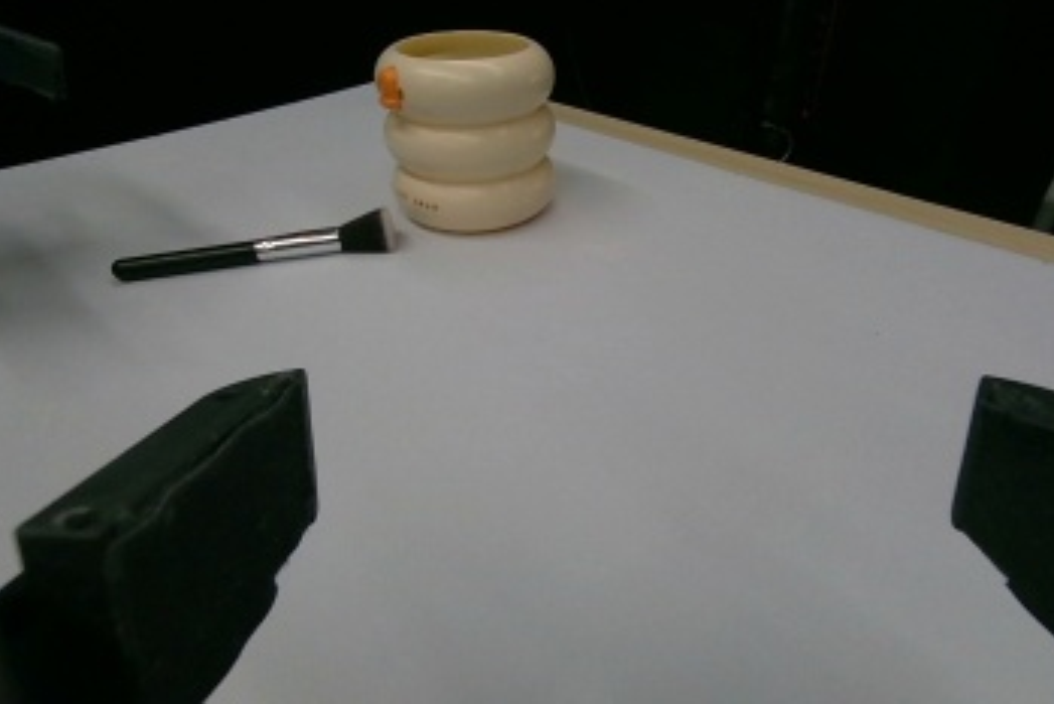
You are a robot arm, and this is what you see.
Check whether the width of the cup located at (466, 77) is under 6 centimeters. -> No
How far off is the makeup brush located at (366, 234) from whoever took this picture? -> 37.7 centimeters
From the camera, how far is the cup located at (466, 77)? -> 34.6 centimeters
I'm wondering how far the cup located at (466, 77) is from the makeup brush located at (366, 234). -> 10.4 centimeters
